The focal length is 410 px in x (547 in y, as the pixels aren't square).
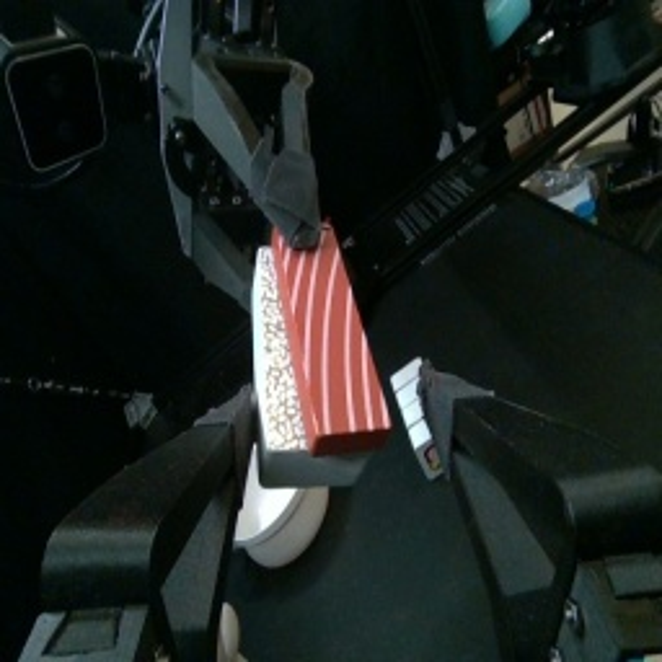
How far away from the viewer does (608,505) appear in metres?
0.072

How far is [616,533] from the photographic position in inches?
2.83

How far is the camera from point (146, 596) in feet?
0.226

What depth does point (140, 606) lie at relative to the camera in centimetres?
6.9

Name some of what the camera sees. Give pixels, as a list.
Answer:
- salmon sushi (321, 350)

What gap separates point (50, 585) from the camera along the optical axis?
68 millimetres

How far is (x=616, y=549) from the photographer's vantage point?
7.2 cm

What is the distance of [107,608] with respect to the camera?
6.9 cm
